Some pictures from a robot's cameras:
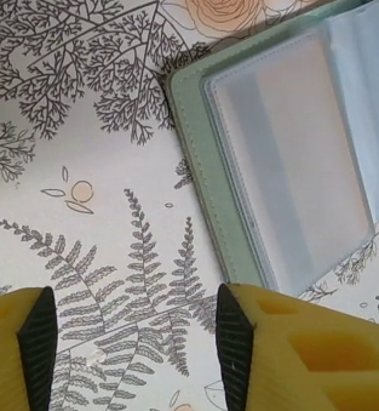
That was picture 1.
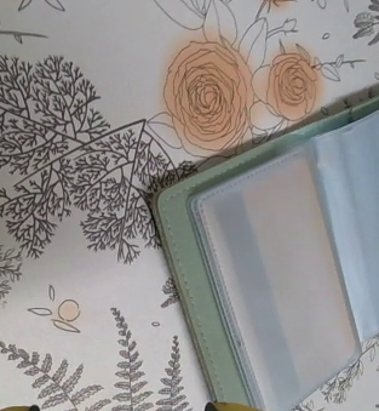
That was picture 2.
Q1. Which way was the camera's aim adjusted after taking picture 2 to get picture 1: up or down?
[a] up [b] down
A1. b

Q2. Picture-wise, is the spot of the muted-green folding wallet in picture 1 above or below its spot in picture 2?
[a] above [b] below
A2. a

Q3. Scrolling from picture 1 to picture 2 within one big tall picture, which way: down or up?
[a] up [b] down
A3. a

